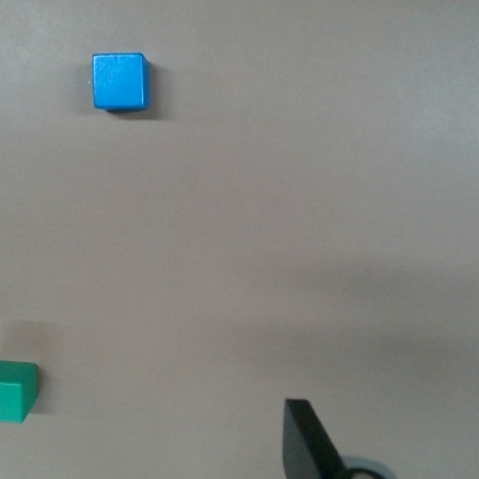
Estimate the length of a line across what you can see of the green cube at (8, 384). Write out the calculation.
Physical span ≈ 6.8 cm
Opposite edges: (8, 361), (8, 422)
Span in pixels = 422 - 361 = 61 px
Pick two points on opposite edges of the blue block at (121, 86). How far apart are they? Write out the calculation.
Physical span ≈ 5.5 cm
Opposite edges: (121, 53), (121, 113)
Span in pixels = 113 - 53 = 60 px
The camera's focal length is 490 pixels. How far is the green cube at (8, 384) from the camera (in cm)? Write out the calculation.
Depth = focal length · physical span / span in pixels = 490 · 6.8 / 61 = 54.6 cm
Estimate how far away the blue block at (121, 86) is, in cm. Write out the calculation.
Depth = focal length · physical span / span in pixels = 490 · 5.5 / 60 = 44.9 cm
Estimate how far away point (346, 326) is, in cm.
55.8
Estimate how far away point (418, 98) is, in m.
0.503
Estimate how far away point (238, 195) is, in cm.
53.2
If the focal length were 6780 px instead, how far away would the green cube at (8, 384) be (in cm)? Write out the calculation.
Depth = focal length · physical span / span in pixels = 6780 · 6.8 / 61 = 755.8 cm
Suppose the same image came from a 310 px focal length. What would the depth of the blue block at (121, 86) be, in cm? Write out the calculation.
Depth = focal length · physical span / span in pixels = 310 · 5.5 / 60 = 28.4 cm
